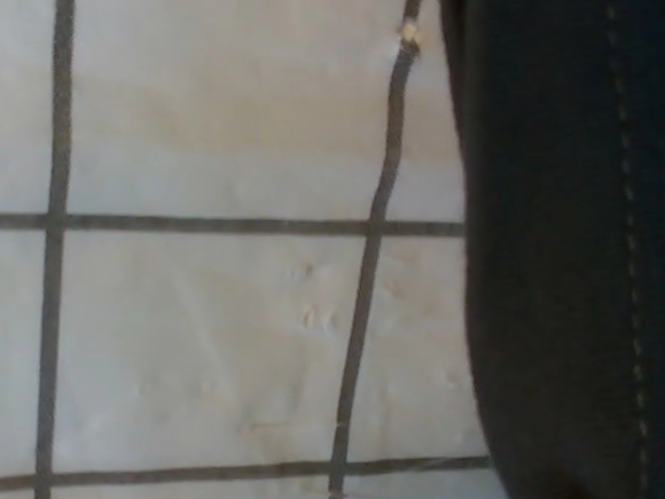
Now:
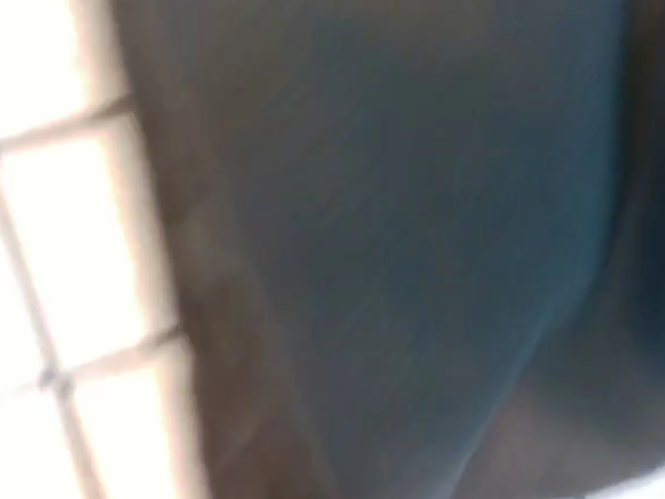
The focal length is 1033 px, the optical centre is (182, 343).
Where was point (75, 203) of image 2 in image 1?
out of view
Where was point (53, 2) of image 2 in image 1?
out of view
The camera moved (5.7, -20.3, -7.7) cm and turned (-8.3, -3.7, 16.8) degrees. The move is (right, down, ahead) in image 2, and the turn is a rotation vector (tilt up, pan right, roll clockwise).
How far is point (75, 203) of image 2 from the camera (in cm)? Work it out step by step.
Match in image 1: out of view, so can't triangulate
Estimated depth: about 15.1 cm
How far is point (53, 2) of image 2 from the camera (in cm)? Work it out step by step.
Match in image 1: out of view, so can't triangulate
Estimated depth: about 13.7 cm
